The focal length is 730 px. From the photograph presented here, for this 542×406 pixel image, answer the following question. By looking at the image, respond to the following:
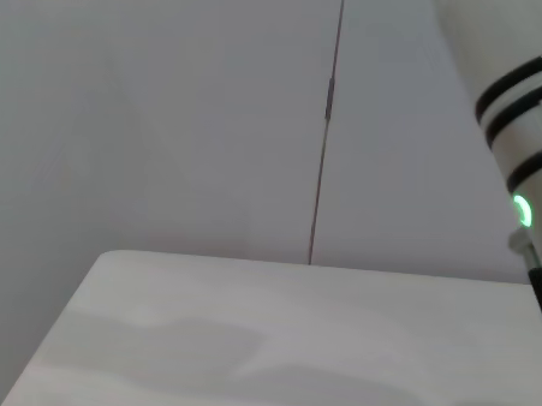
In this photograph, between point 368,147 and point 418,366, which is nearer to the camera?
point 418,366

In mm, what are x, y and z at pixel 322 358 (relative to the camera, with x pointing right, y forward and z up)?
(41, 580, -123)

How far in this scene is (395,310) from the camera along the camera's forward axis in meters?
0.686

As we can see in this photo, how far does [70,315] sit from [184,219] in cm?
19.6

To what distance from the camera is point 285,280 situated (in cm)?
72.7

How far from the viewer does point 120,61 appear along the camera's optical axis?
0.720 m

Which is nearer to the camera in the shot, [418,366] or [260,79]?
[418,366]

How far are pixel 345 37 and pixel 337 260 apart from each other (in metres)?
0.238

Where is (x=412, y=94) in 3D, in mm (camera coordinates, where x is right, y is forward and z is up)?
(147, 743, 113)

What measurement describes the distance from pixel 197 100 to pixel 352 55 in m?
0.163

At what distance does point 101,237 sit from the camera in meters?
0.770

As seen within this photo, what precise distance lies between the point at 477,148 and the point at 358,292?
0.203 m

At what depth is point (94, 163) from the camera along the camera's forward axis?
0.748m

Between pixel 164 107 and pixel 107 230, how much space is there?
0.142m

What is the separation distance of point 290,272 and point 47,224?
253 millimetres

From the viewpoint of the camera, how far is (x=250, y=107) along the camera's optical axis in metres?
0.738

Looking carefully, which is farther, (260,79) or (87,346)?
(260,79)

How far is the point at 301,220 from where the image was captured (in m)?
0.774

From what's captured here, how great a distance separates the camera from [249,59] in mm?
724

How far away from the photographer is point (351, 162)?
759mm

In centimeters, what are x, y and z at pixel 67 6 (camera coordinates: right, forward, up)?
(-19.3, 70.4, 18.8)
